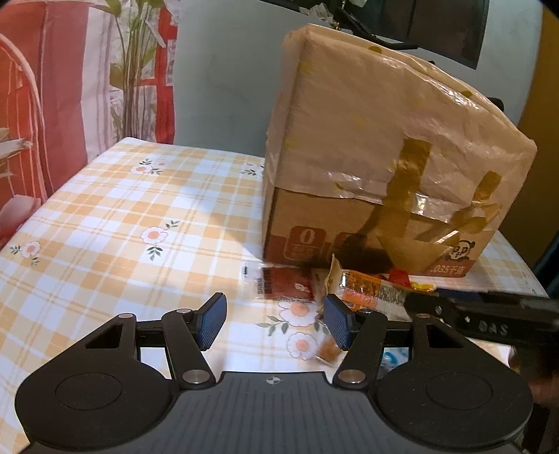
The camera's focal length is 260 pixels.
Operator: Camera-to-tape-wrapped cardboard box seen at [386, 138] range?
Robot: 189 millimeters
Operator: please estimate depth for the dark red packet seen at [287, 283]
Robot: 250 millimeters
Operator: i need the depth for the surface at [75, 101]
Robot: 321 millimeters
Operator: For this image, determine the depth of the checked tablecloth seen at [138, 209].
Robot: 300 millimeters
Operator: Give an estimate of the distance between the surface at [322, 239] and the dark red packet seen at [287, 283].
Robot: 54 millimeters
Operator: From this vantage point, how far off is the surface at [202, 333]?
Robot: 91 millimeters
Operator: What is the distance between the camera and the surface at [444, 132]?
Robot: 182 millimeters
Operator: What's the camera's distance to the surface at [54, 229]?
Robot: 237 millimeters
